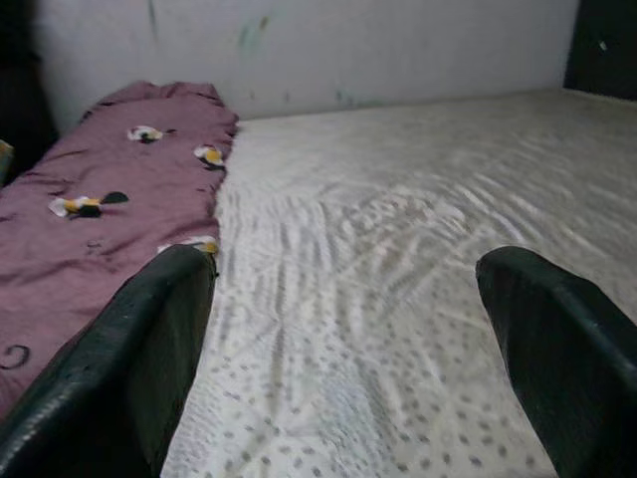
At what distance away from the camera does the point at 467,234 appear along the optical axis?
1.951ft

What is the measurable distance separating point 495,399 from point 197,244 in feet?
1.37

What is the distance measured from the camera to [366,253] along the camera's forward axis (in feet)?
1.86

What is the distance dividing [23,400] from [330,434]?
1.007ft

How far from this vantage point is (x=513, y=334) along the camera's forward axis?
0.09 m

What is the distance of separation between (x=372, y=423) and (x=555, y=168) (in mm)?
698

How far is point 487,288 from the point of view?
0.10 metres

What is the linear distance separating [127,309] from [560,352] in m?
0.07

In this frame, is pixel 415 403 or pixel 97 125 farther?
pixel 97 125

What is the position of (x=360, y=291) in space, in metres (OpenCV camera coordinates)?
(0.049, 0.067, 0.489)

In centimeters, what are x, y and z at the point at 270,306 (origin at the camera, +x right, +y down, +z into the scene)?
(-5.8, 8.3, 47.8)

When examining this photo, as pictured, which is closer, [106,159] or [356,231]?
[356,231]

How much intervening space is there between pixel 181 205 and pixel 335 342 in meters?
0.41

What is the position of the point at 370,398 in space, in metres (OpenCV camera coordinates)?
(0.044, 0.141, 0.351)

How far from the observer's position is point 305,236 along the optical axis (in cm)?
62.8

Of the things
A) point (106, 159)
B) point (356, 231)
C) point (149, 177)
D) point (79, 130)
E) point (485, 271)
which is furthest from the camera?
point (79, 130)

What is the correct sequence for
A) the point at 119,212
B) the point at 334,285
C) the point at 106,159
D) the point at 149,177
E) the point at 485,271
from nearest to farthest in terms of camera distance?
the point at 485,271
the point at 334,285
the point at 119,212
the point at 149,177
the point at 106,159

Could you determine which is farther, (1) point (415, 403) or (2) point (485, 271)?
(1) point (415, 403)

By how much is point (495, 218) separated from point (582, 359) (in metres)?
0.61

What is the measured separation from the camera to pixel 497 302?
96 millimetres

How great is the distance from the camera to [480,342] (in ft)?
1.31

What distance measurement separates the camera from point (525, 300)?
8.3 cm

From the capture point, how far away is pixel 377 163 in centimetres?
90.2
